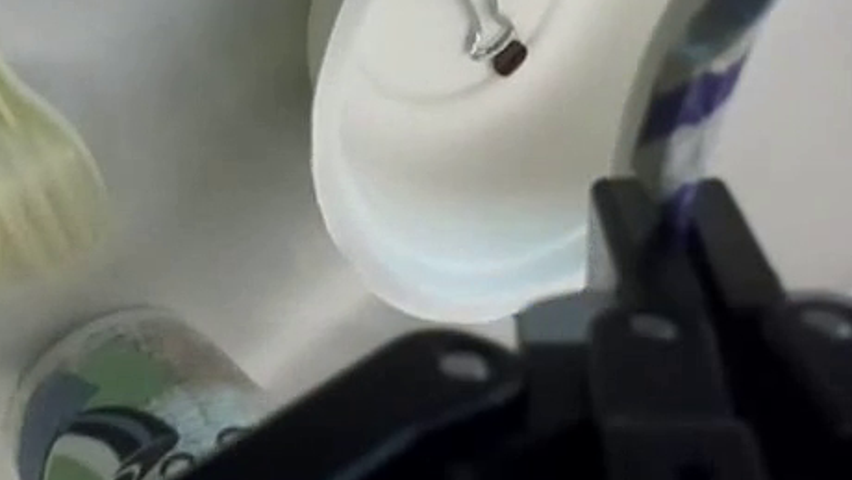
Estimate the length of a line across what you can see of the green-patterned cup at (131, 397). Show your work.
Real size: about 5.8 cm
Opposite edges: (17, 468), (215, 346)
Size in pixels = sqrt((215 - 17)^2 + (468 - 346)^2) = 233 px
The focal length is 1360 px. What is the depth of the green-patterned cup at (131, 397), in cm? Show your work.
Distance from the camera = focal length * real size / size in pixels = 1360 * 5.8 / 233 = 33.9 cm
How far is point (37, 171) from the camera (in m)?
0.318
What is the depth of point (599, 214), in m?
0.160
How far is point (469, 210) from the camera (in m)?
0.388
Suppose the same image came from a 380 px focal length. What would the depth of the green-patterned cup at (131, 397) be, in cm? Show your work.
Distance from the camera = focal length * real size / size in pixels = 380 * 5.8 / 233 = 9.5 cm
